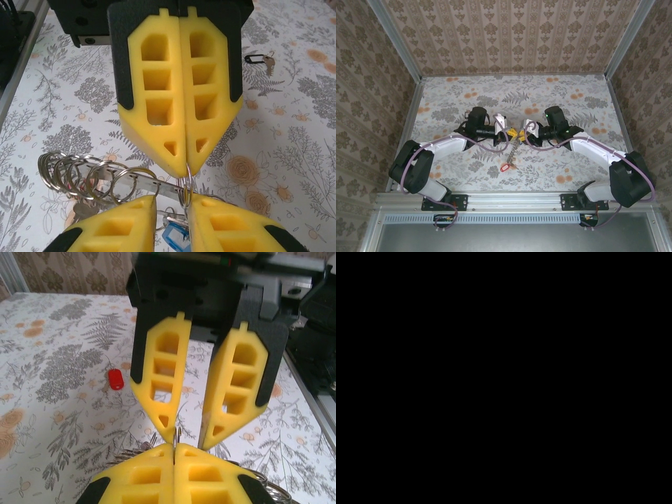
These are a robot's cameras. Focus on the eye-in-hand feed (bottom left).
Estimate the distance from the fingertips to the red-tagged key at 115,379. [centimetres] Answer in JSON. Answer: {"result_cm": 26.4}
